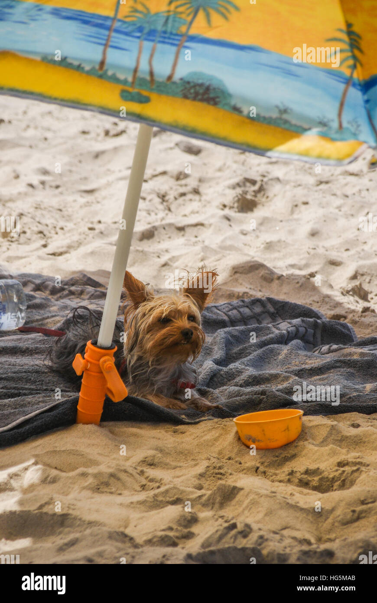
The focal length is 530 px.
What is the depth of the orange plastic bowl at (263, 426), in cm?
255.3
